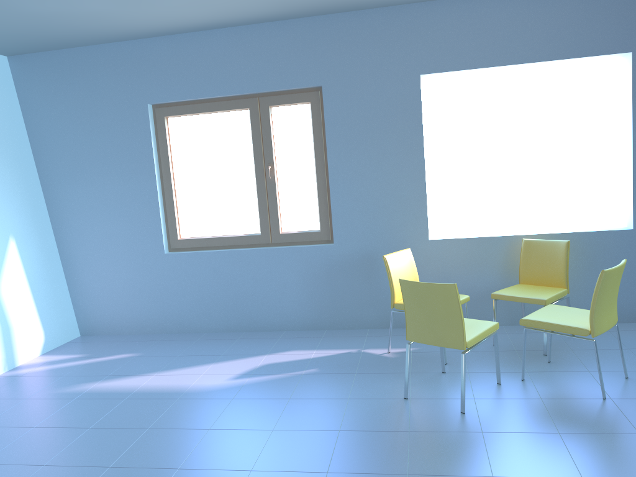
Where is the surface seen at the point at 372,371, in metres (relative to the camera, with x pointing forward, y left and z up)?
(3.60, -0.35, -0.87)

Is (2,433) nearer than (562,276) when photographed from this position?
Yes

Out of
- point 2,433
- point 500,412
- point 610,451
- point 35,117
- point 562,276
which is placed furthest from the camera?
point 35,117

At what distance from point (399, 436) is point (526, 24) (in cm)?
305

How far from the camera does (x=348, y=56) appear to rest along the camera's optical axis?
425 centimetres

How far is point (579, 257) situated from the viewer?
415 centimetres

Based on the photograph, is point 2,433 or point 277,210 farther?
point 277,210

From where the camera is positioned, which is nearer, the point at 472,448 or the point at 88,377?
the point at 472,448

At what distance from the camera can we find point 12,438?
3.03 m

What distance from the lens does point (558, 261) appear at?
12.7 ft

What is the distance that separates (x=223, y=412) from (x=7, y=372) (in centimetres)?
206

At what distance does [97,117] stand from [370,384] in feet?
10.5

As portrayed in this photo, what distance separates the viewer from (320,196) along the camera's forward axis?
4.49 meters

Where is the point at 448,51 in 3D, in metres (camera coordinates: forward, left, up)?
(4.11, -0.97, 1.39)

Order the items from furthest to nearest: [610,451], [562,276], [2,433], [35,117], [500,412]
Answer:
1. [35,117]
2. [562,276]
3. [2,433]
4. [500,412]
5. [610,451]

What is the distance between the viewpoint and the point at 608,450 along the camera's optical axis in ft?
8.01

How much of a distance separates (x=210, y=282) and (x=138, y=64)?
191cm

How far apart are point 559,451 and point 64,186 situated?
4.29m

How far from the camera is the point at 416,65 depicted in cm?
417

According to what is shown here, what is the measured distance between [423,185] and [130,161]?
245 centimetres

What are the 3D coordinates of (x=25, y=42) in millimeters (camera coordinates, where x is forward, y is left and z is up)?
(4352, 2309, 1548)

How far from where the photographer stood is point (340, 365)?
12.3ft

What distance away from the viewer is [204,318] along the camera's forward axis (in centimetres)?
476
